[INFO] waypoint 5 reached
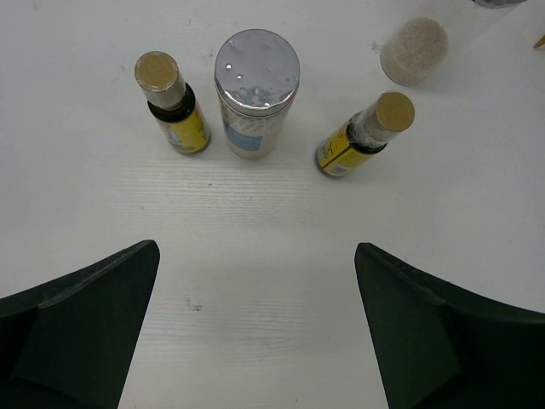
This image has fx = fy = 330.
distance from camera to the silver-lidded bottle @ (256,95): 21.5 cm
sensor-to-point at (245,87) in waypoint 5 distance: 21.5 cm
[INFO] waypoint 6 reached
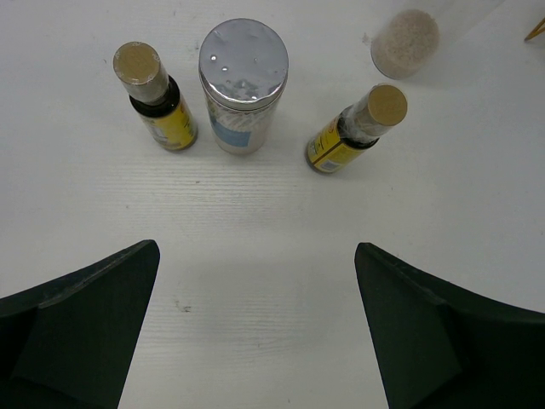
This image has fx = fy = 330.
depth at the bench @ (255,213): 34.9 cm
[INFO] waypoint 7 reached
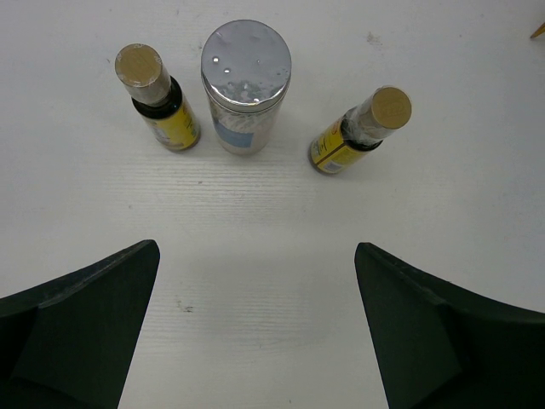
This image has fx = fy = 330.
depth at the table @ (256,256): 34.5 cm
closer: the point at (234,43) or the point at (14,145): the point at (234,43)
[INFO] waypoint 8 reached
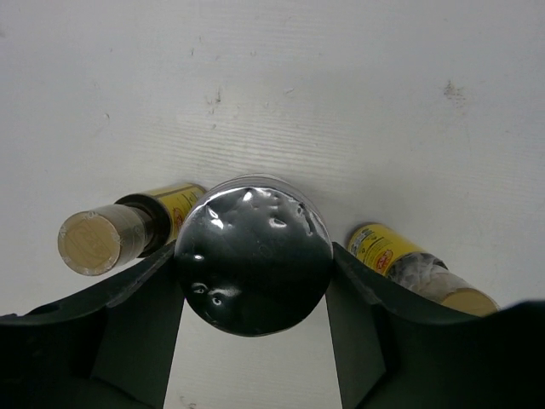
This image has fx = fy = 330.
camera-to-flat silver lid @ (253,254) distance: 11.9 cm
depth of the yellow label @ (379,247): 21.4 cm
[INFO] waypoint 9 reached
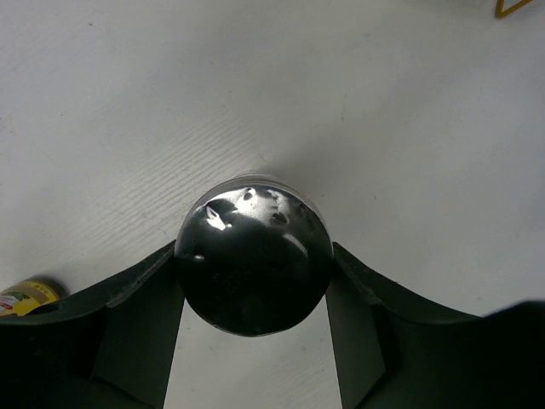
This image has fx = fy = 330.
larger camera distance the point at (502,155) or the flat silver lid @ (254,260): the point at (502,155)
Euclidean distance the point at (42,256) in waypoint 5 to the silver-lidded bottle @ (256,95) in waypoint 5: 28.1 cm
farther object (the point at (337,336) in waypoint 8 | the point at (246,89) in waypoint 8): the point at (246,89) in waypoint 8
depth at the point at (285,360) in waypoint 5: 34.9 cm
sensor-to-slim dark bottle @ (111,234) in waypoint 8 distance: 13.6 cm
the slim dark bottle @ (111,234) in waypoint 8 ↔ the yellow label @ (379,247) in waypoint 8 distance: 15.7 cm
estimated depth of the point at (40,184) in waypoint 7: 32.7 cm
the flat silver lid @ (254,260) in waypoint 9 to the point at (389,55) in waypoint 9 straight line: 22.2 cm
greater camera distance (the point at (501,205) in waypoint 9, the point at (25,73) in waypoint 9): the point at (501,205) in waypoint 9
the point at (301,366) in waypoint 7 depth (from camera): 34.4 cm
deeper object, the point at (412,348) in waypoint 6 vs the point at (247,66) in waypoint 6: the point at (247,66) in waypoint 6
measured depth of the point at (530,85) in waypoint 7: 38.8 cm
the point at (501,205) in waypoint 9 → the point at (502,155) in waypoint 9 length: 4.2 cm
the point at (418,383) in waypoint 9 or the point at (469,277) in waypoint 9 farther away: the point at (469,277) in waypoint 9
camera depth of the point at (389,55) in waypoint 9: 25.9 cm
